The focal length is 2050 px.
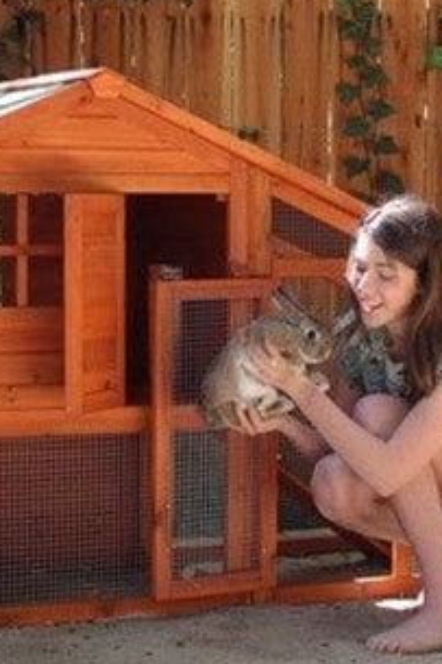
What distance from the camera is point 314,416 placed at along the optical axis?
16.5 ft

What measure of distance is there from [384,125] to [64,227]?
7.77 feet

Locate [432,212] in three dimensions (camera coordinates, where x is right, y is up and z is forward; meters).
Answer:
(0.53, 0.30, 5.17)

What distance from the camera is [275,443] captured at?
5474mm

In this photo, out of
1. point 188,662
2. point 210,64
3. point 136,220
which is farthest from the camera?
point 210,64

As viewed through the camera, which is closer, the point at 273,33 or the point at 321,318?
the point at 321,318

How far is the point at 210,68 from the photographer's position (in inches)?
275

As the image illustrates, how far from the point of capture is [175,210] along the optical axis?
5787 mm

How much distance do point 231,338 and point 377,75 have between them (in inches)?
83.9

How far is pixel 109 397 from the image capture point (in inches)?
210

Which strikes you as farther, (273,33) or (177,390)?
(273,33)

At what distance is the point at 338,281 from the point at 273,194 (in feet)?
1.16

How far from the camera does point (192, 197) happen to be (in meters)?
5.69

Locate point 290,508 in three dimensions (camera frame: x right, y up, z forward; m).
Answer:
(0.21, -0.54, 6.37)

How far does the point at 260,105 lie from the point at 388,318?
2.05 meters

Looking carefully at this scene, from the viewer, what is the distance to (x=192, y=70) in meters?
6.96

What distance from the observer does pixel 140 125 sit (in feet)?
17.3

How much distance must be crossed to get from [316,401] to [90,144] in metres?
0.88

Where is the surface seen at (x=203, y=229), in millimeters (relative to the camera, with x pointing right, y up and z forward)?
(-48, 281, 5653)

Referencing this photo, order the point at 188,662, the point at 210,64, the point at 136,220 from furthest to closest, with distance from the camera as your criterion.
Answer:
the point at 210,64 > the point at 136,220 > the point at 188,662

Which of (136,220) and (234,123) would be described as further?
(234,123)

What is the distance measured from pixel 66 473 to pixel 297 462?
2.31 ft

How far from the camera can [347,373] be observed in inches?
217
